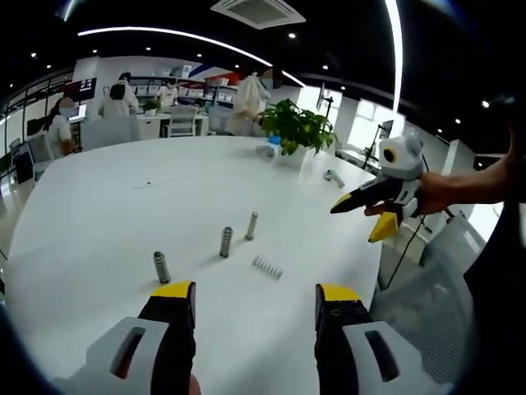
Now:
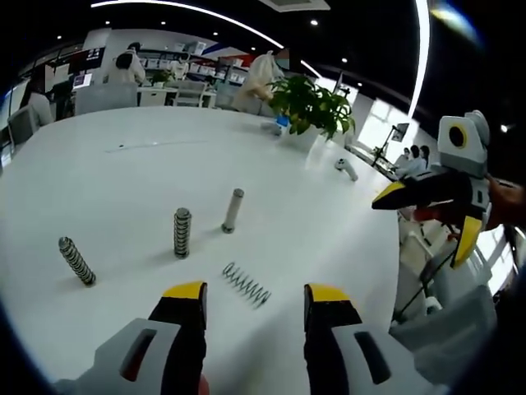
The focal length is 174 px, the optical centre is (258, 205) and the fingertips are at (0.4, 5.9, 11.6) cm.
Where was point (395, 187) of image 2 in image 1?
[345, 197]
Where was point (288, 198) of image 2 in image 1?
[288, 212]
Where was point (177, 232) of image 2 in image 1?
[224, 241]
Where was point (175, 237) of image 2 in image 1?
[222, 244]
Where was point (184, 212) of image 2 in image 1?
[228, 229]
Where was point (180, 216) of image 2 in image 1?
[227, 231]
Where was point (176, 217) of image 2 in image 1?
[224, 232]
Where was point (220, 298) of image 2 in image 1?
[253, 278]
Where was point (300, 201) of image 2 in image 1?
[297, 212]
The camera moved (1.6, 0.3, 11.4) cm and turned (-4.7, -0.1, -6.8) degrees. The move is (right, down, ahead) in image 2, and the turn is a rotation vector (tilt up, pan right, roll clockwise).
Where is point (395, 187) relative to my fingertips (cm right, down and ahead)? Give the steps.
Same point in image 1: (345, 197)
Lens distortion: too large to triangulate
Depth by eye: about 14.6 cm
Right of the camera: about 15.0 cm
Down from the camera: about -2.0 cm
From the fingertips = (right, down, depth) - fingertips = (15.0, -2.0, 14.6) - (0.4, 5.9, 11.6) = (14.6, -7.9, 3.0) cm
Between the fingers? no
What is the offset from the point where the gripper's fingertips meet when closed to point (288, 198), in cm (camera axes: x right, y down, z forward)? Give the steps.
Same point in image 1: (288, 212)
Lens distortion: small
Without the rotation = (288, 212) rotated by (4.7, 0.1, 6.8) degrees = (288, 201)
Shift in y = 201 - 198 = 3 px, too small to triangulate
Depth by eye: about 33.0 cm
Right of the camera: about 5.8 cm
Down from the camera: about -1.2 cm
From the fingertips = (right, down, depth) - fingertips = (5.8, -1.2, 33.0) - (0.4, 5.9, 11.6) = (5.4, -7.1, 21.4) cm
Between the fingers? no
